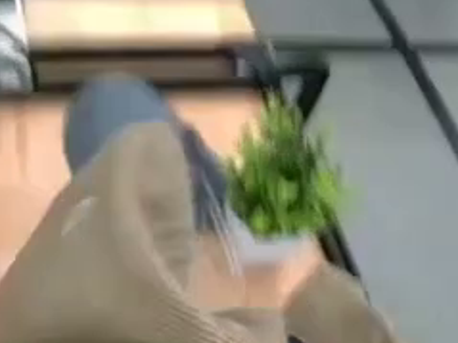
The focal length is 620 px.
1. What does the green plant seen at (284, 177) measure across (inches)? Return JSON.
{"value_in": 4.3}
